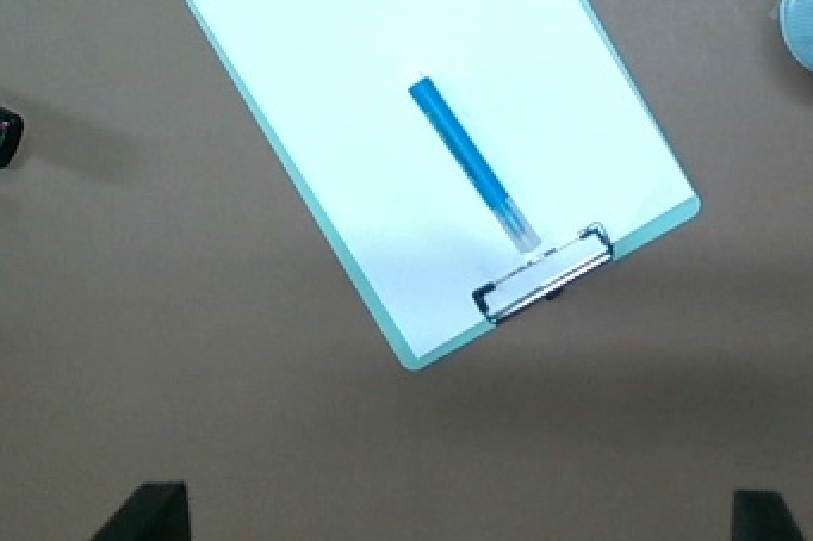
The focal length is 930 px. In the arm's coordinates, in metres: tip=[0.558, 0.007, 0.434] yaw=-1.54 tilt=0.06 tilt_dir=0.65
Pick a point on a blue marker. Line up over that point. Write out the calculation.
Blue marker: at (425, 91)
Where the gripper would land: (532, 227)
Gap right in the image ≈ -0.065 m
Gap up in the image ≈ 0.087 m
Image right, in the arm's axes = (cos(yaw), sin(yaw)) = (cos(-1.54), sin(-1.54)) = (0.031, -1.000)
Image up, in the arm's axes = (-sin(yaw), cos(yaw)) = (1.000, 0.031)
Move = gap right * image right + gap up * image up = -0.065 * (0.031, -1.000) + 0.087 * (1.000, 0.031) = (0.085, 0.068) m
Goal = tip + move = (0.558, 0.007) + (0.085, 0.068) = (0.643, 0.075) m
Distance to move = sqrt(0.085^2 + 0.068^2) = 0.109 m
Already lined up (within 0.02 m)? 0.109 >= 0.02, so no
